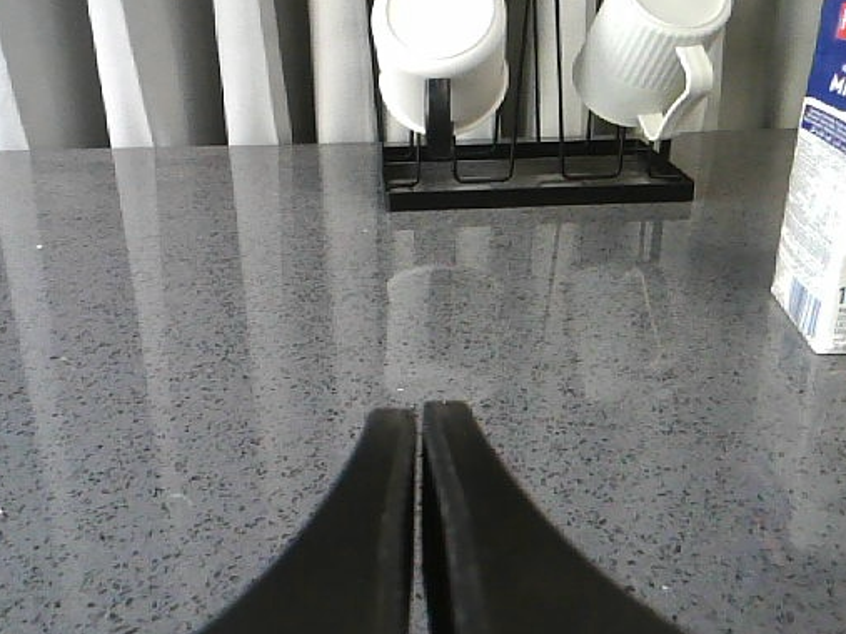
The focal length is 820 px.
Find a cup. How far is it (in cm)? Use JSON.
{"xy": [643, 67], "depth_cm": 53.3}
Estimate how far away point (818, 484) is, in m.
0.30
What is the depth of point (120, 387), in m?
0.37
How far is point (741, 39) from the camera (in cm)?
76.5
